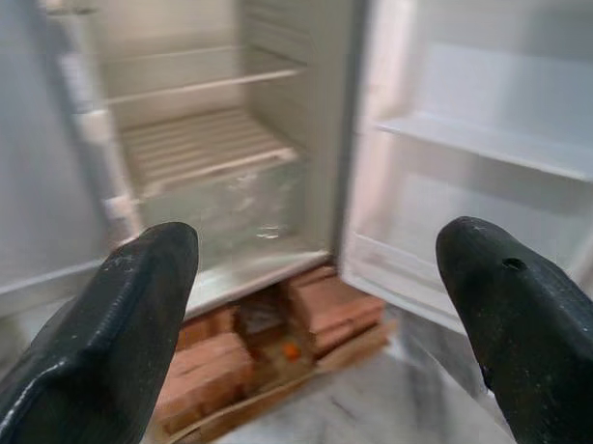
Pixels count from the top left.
Input: Judging from the image, how far is pixel <544, 292> from pixel <14, 159>, in inches? Just the number.
Output: 41.6
Input: Judging from the image, how far is pixel <224, 66> from pixel <6, 288>, in inches? Just the number.
Output: 30.9
Input: Judging from the image, how far is pixel <228, 208> from pixel <437, 30>, in inches? Just the number.
Output: 19.3
Input: What depth does the camera see pixel <544, 292> at, in inches? Just the number.
Output: 2.6
